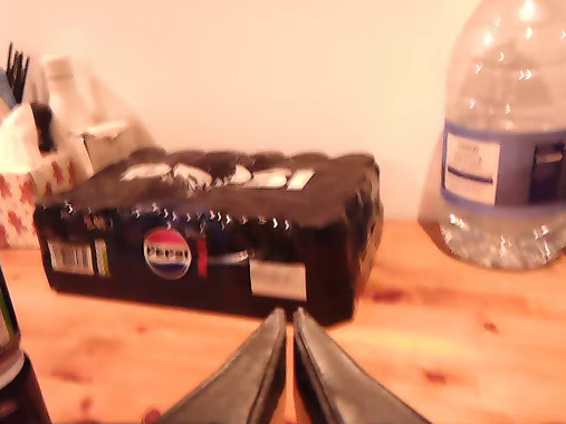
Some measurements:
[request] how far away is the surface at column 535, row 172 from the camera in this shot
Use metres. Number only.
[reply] 0.546
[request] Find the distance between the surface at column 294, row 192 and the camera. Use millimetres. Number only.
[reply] 574
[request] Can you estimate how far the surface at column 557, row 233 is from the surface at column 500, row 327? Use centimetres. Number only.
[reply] 15.6
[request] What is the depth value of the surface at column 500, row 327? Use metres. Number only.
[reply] 0.512
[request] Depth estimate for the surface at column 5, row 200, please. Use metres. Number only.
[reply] 0.741
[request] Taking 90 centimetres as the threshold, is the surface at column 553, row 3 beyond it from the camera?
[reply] No.
